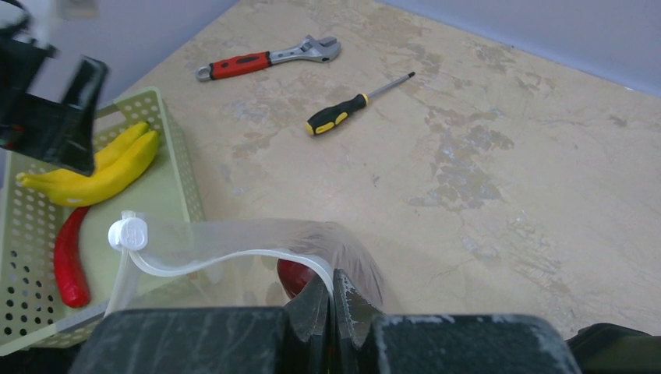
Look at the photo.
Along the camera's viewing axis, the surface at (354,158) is forty-eight centimetres out.
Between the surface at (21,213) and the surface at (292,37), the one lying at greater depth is the surface at (292,37).
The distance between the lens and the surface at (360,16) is sixty-three centimetres.
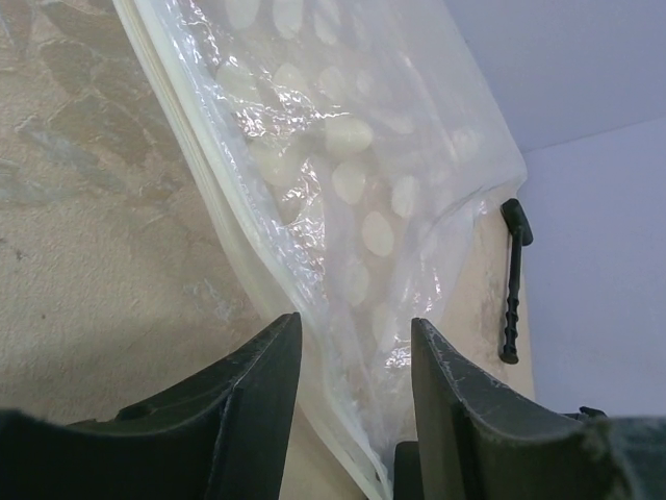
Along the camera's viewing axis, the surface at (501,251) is fifty-one centimetres out.
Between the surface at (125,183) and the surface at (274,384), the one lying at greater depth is the surface at (125,183).
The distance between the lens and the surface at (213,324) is eighteen centimetres.
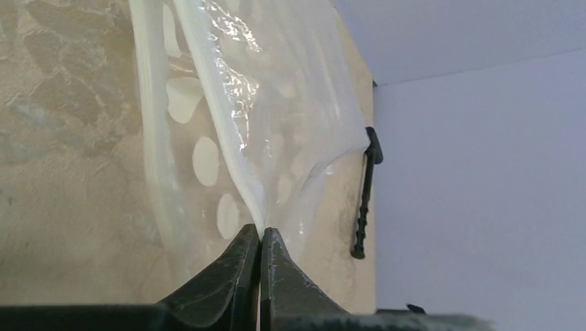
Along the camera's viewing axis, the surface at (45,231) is fifteen centimetres out.
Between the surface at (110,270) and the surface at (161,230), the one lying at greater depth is the surface at (161,230).
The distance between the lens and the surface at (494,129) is sixty-six centimetres.
